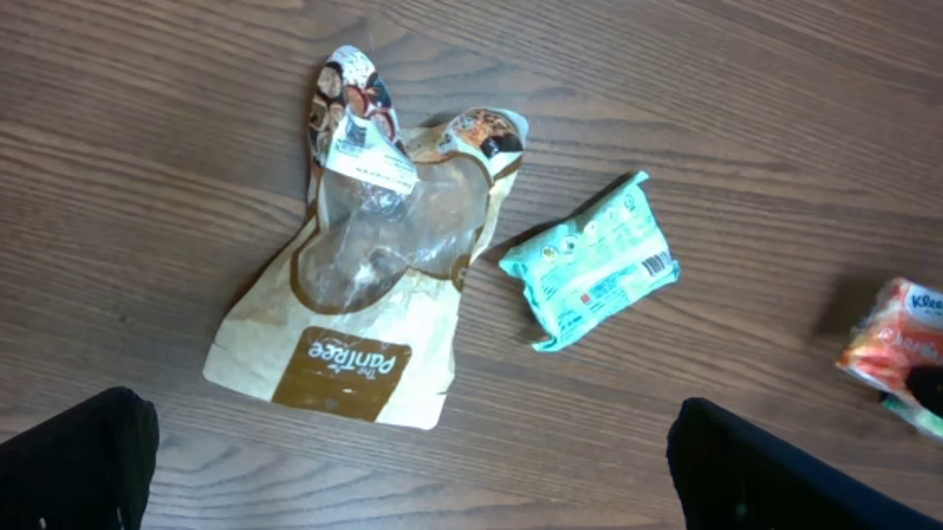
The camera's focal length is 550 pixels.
> L/R offset to the brown bag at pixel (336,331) from the tips, in mm?
41 mm left
> Q: lateral offset of the teal packet at pixel (594,262) from the end effector's fingertips. [mm]
120 mm right
> How far ahead along the tool axis is the teal packet at pixel (594,262) from the TCP, in mm?
Roughly 235 mm
> Give me the depth of the brown bag. [mm]
Roughly 310 mm
